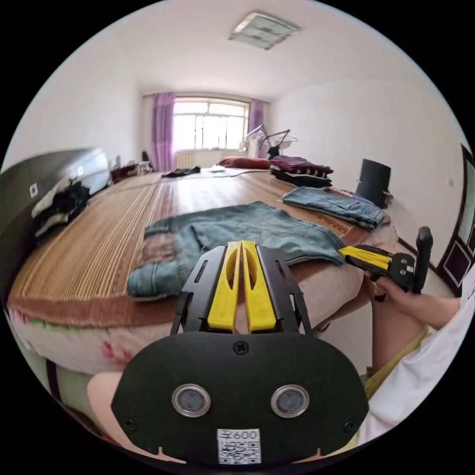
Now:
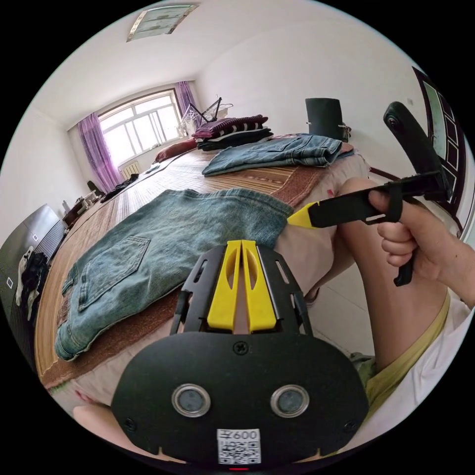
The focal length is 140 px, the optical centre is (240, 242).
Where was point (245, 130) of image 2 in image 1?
[314, 176]
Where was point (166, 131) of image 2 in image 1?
[228, 139]
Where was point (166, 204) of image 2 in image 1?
[261, 211]
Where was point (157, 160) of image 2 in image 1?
[221, 164]
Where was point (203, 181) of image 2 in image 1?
[284, 206]
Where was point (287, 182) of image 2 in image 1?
[348, 233]
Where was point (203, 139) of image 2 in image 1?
[280, 169]
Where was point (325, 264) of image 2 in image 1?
[354, 290]
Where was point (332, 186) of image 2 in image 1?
[370, 243]
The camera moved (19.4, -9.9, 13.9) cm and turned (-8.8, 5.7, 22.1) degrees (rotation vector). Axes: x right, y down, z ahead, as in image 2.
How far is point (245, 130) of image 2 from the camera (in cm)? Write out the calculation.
Match in image 1: (314, 176)
Lens distortion: too large to triangulate
Depth by eye ≈ 73.1 cm
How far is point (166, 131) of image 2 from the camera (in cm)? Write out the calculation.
Match in image 1: (228, 139)
Lens distortion: too large to triangulate
Depth by eye ≈ 310.9 cm
